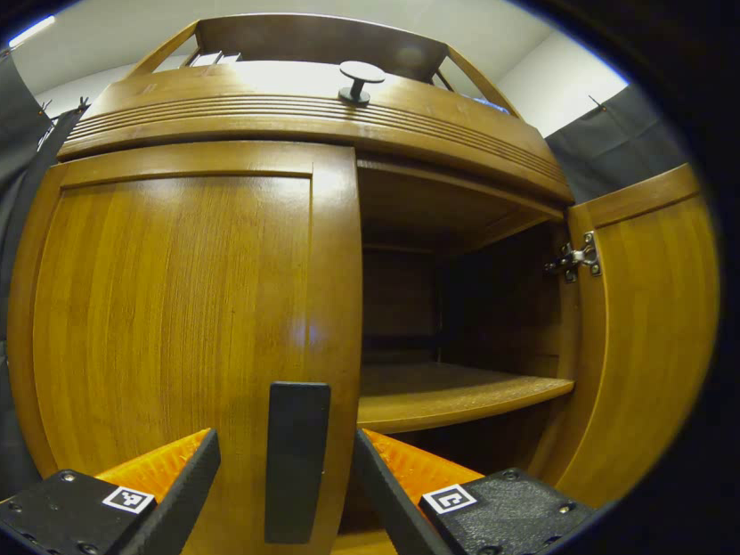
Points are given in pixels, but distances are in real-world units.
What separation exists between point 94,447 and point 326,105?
364 mm

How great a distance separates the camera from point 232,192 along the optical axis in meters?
0.165

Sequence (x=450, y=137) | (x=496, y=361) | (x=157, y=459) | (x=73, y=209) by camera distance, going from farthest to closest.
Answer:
(x=496, y=361)
(x=450, y=137)
(x=73, y=209)
(x=157, y=459)

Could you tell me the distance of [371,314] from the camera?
1.806ft

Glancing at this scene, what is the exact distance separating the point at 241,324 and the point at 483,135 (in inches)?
11.98

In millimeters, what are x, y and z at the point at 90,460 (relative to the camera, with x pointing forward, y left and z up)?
(87, 191, -156)

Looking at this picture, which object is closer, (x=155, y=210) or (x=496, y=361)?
(x=155, y=210)

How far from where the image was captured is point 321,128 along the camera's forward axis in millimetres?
193

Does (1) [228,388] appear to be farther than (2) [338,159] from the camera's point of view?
No

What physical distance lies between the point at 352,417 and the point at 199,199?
190mm

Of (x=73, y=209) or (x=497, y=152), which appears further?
(x=497, y=152)

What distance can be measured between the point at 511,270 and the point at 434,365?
23.2 centimetres

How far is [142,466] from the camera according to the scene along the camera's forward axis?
64mm

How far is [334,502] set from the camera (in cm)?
14.1

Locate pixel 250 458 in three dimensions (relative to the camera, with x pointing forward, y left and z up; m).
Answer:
(0.135, 0.067, -0.131)

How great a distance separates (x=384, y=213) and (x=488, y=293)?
0.797ft

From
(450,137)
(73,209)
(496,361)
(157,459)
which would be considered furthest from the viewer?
(496,361)

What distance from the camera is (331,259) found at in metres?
0.177

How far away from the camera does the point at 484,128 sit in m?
0.259

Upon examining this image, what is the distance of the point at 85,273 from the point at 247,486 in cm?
20.4

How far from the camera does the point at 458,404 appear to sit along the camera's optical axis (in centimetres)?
23.1

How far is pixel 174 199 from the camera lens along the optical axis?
0.498 feet

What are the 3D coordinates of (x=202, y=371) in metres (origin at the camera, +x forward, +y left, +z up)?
(0.138, 0.096, -0.063)
